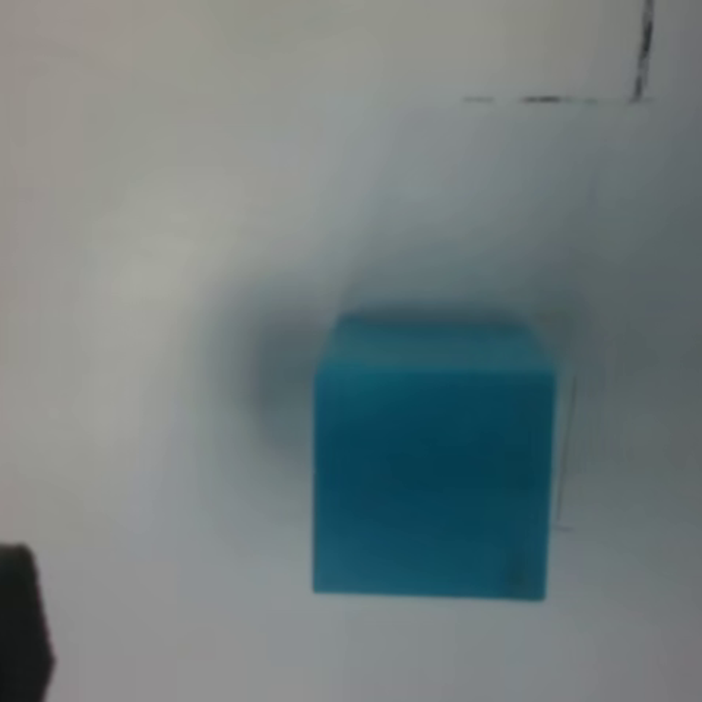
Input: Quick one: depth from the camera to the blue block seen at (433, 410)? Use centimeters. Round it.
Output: Around 15 centimeters.
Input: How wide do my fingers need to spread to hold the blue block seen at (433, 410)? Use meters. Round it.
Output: I'd say 0.04 meters.
